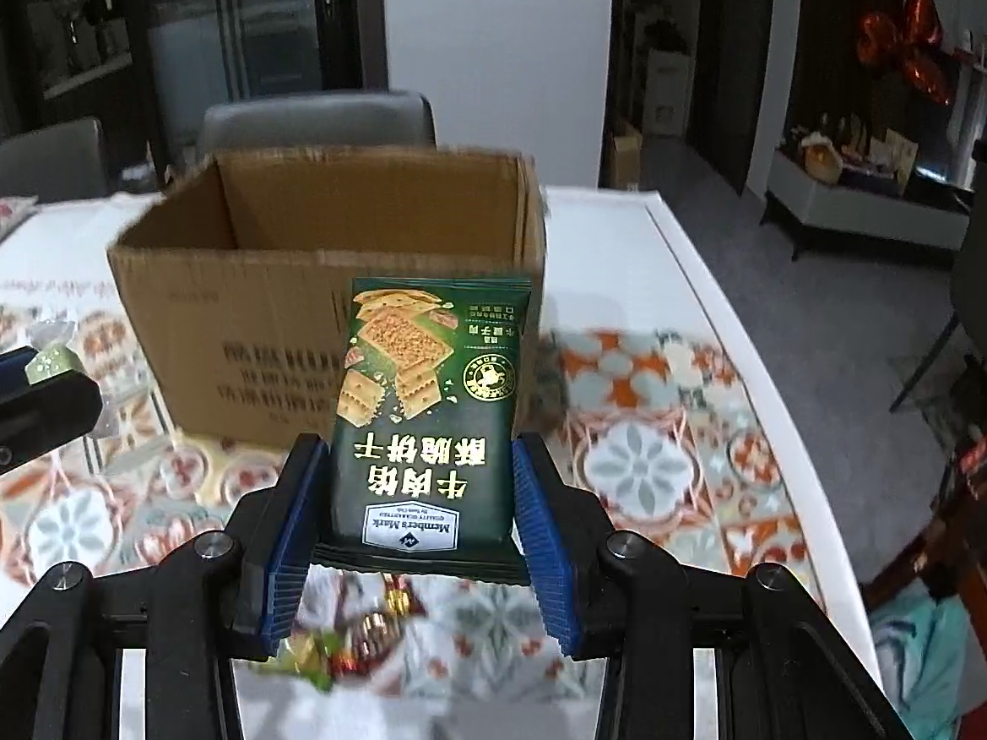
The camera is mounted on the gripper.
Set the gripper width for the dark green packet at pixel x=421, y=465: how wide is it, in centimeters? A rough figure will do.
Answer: Probably around 4 cm.
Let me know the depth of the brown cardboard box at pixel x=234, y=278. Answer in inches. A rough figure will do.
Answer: 9 in, roughly.
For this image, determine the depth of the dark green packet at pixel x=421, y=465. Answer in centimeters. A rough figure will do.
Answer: Looks like 11 cm.
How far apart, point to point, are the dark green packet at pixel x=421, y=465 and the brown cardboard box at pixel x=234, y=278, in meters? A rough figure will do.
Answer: Close to 0.16 m.
